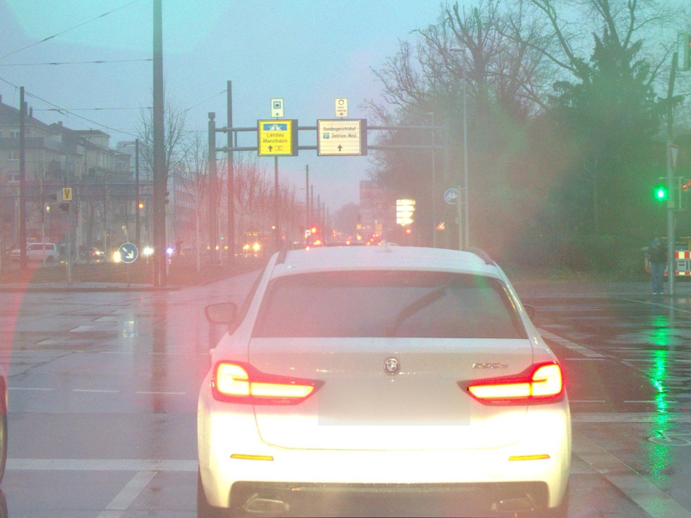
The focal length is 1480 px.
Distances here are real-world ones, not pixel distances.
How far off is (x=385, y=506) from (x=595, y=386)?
3.46 feet

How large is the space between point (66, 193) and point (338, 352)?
1708 inches

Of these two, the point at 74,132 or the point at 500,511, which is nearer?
the point at 500,511

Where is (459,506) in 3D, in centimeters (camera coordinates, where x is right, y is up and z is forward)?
(49, -107, 641)

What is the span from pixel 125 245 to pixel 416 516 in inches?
1539

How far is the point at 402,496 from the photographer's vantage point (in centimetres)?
637

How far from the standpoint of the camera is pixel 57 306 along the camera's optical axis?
44470 mm

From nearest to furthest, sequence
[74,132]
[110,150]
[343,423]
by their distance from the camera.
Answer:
[343,423], [110,150], [74,132]

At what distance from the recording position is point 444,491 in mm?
6388

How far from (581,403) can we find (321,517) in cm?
137

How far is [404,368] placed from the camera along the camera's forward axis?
6.46 metres

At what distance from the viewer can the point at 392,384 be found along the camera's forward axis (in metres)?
6.45

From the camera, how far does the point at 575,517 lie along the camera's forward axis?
20.9 feet

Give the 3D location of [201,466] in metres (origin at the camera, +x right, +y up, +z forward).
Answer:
(-0.63, -0.90, 6.48)

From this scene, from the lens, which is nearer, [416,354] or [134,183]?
[416,354]

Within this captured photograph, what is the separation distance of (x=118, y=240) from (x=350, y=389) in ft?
128

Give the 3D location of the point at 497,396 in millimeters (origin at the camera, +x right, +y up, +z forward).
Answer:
(658, -593, 6390)

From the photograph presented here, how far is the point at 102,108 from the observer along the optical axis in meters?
48.9

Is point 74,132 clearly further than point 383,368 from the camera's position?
Yes

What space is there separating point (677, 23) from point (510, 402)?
10968 mm

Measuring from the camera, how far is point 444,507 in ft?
21.0

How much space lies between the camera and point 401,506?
6.39 metres

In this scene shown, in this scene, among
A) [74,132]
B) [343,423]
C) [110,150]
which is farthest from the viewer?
[74,132]
